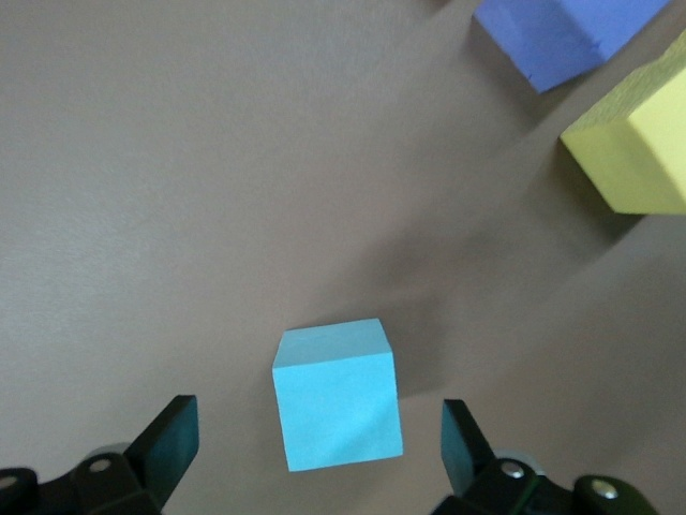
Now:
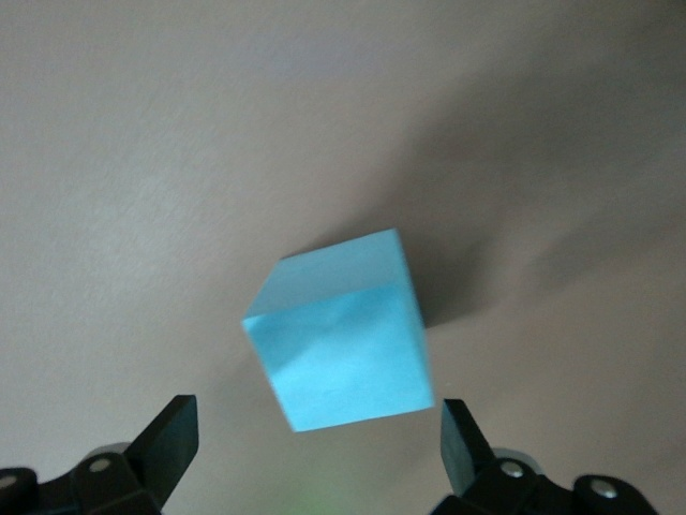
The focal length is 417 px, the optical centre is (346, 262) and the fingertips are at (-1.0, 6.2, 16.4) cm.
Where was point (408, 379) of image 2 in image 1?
[388, 430]
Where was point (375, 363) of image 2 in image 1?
[365, 414]
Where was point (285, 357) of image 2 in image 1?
[298, 404]
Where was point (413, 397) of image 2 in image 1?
[389, 445]
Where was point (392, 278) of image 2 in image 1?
[388, 350]
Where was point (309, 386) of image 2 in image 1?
[310, 431]
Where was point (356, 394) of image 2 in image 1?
[346, 440]
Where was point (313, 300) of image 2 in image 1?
[328, 360]
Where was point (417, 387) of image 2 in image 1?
[393, 437]
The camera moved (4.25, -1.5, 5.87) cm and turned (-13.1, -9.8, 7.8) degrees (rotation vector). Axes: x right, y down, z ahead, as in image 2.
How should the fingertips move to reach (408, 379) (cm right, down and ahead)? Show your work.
In image 1: (388, 430)
Lens distortion: small
With the camera's turn undone = (388, 430) rotated by (13.1, 9.8, -7.8) degrees = (473, 319)
Shift in x = 473 − 408 = 65 px
Pixels from centre = 473 − 346 = 127 px
Depth = (focal length × move right − pixels from centre × move ahead) ÷ shift = (417 × 4.25 − 127 × 5.87) ÷ 65 = (1772.25 − 745.49) ÷ 65 = 1026.76 ÷ 65 = 15.8 cm
Right of the camera = (x − centre x) × depth ÷ focal length = (408 − 346) × 15.8 ÷ 417 = 2.3 cm
Down from the camera = (y − centre y) × depth ÷ focal length = (379 − 262) × 15.8 ÷ 417 = 4.4 cm
From the fingertips = (right, down, depth) − fingertips = (2.3, 4.4, 15.8) − (-1.0, 6.2, 16.4) = (3.3, -1.8, -0.6) cm
Between the fingers? maybe
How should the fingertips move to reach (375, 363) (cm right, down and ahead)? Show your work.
In image 1: (365, 414)
Lens distortion: small
With the camera's turn undone = (365, 414) rotated by (13.1, 9.8, -7.8) degrees = (449, 307)
Shift in x = 449 − 375 = 74 px
Pixels from centre = 449 − 346 = 103 px
Depth = (focal length × move right − pixels from centre × move ahead) ÷ shift = (417 × 4.25 − 103 × 5.87) ÷ 74 = (1772.25 − 604.61) ÷ 74 = 1167.64 ÷ 74 = 15.8 cm
Right of the camera = (x − centre x) × depth ÷ focal length = (375 − 346) × 15.8 ÷ 417 = 1.1 cm
Down from the camera = (y − centre y) × depth ÷ focal length = (363 − 262) × 15.8 ÷ 417 = 3.8 cm
From the fingertips = (right, down, depth) − fingertips = (1.1, 3.8, 15.8) − (-1.0, 6.2, 16.4) = (2.1, -2.4, -0.6) cm
Between the fingers? no
